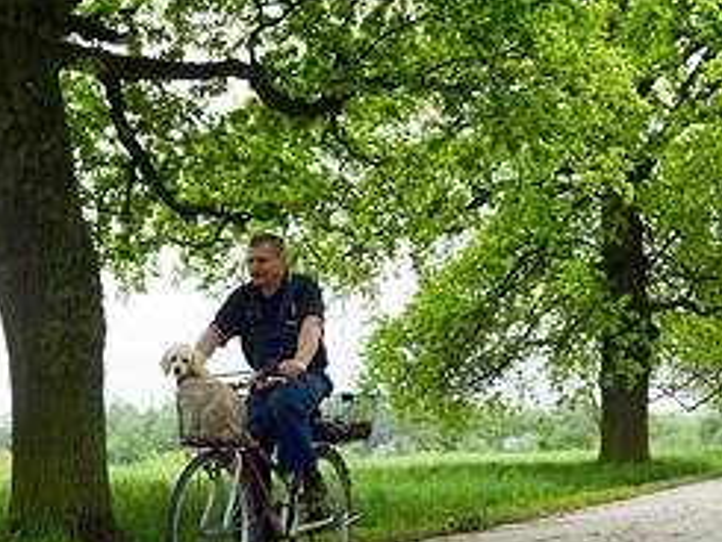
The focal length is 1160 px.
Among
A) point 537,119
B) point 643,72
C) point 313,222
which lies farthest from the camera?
point 643,72

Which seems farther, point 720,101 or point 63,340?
point 720,101

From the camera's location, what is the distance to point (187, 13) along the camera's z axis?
1196cm

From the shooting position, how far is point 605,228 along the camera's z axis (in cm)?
2163

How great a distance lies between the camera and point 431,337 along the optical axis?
858 inches

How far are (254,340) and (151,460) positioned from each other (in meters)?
8.81

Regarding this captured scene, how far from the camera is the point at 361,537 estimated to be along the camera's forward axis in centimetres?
989

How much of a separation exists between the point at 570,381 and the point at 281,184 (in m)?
11.8

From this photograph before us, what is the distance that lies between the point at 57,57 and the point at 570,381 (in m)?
16.7

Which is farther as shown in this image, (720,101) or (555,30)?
(720,101)

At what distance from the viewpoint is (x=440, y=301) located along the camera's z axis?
69.6 ft

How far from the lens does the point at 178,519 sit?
6191mm

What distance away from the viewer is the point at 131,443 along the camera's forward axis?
13383mm

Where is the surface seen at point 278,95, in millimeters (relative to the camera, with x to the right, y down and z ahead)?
(-767, -1598, 10729)

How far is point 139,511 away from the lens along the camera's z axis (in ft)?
31.0

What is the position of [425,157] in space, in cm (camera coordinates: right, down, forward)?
(72, -128, 1336)

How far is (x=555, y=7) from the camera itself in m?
11.4

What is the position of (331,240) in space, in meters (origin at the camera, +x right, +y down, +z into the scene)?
(-0.40, -0.40, 15.34)

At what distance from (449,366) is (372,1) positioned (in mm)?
12202

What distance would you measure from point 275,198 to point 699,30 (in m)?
9.67

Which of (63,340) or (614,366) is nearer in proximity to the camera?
(63,340)

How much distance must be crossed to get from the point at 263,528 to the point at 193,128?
6777mm

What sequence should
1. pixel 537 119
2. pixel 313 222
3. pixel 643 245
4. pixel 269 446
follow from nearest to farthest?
pixel 269 446, pixel 537 119, pixel 313 222, pixel 643 245
